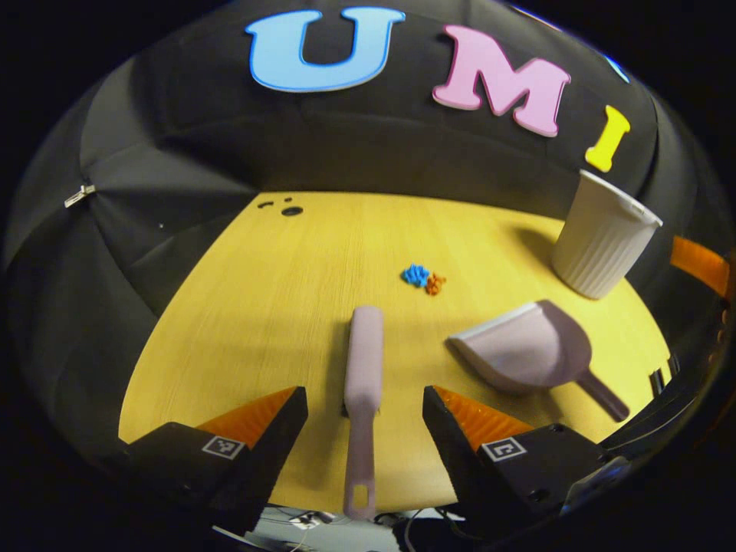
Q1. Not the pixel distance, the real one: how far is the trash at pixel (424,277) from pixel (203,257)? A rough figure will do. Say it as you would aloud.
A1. four hundred fourteen millimetres

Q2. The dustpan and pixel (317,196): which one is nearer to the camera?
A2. the dustpan

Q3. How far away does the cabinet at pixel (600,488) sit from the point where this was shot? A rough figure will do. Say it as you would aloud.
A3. can't see any cabinet

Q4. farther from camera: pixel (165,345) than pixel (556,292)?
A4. no

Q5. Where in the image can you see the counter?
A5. (270,307)

